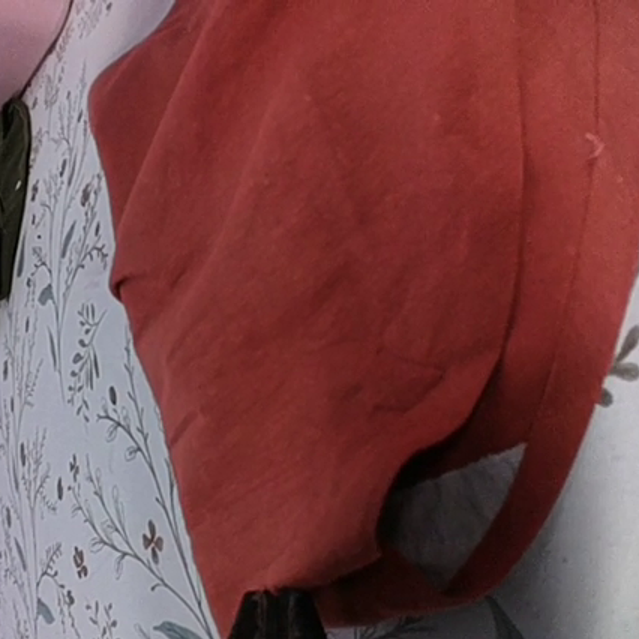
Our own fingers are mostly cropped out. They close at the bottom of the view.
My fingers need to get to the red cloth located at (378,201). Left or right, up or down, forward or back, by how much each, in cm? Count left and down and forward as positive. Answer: (-1.9, -7.3, +3.4)
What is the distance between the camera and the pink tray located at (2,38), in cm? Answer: 30.2
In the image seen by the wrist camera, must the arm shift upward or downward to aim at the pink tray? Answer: up
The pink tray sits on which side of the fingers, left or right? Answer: left
